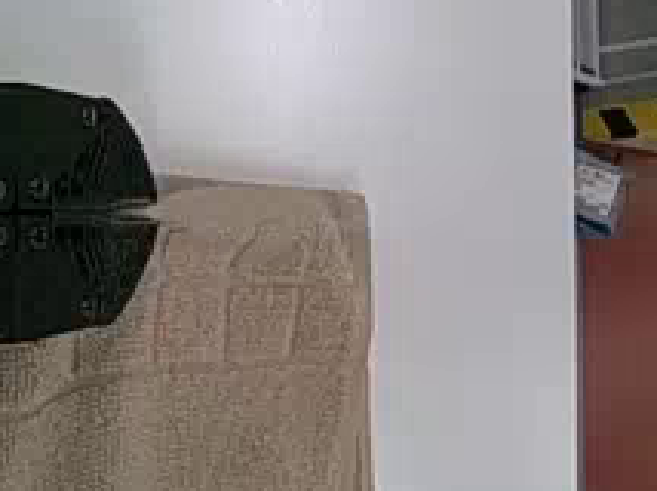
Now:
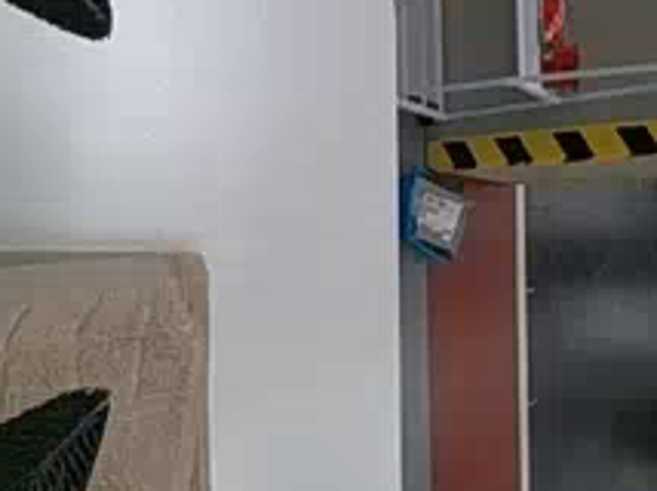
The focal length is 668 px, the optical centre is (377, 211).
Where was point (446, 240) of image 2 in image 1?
[603, 215]
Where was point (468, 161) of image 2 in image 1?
[627, 129]
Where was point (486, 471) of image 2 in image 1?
[645, 463]
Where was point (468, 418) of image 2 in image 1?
[625, 406]
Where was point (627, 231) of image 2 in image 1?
out of view
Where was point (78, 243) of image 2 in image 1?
[228, 174]
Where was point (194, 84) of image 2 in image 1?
out of view
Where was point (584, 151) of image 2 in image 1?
out of view
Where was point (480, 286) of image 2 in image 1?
[639, 266]
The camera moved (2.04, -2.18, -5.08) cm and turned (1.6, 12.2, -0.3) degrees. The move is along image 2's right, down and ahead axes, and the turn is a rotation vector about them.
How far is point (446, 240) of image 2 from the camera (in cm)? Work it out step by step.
In image 1: (603, 215)
Lens distortion: small
Without the rotation = (603, 215) rotated by (-1.6, -12.2, 0.3) degrees = (453, 234)
Parallax in x = 453 - 446 = 7 px, too small to triangulate
Depth ≈ 210.2 cm
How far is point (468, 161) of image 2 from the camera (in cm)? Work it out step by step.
In image 1: (627, 129)
Lens distortion: small
Without the rotation = (627, 129) rotated by (-1.6, -12.2, 0.3) degrees = (475, 153)
Parallax in y = 153 - 161 = -8 px, too small to triangulate
Depth ≈ 219.6 cm
